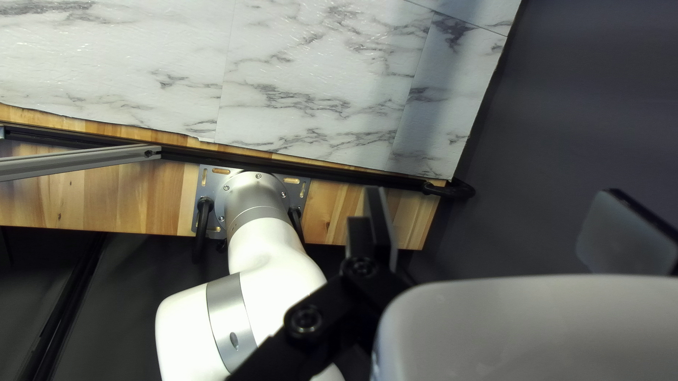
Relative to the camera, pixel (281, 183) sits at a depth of 0.606m.
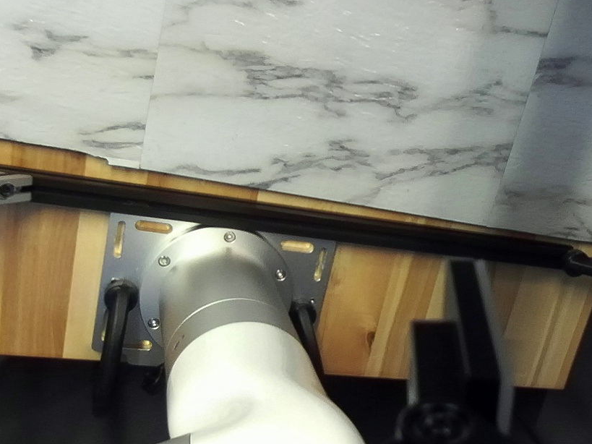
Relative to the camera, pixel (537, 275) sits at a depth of 0.705m.
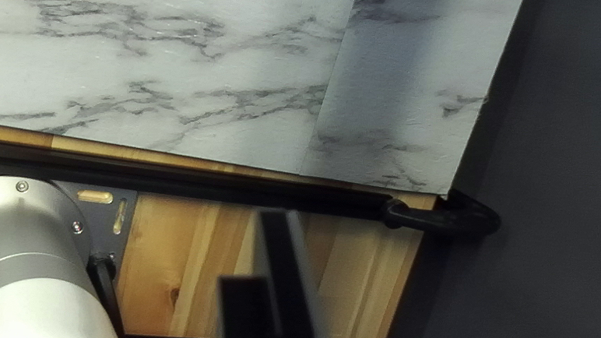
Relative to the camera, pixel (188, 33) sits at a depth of 0.616m.
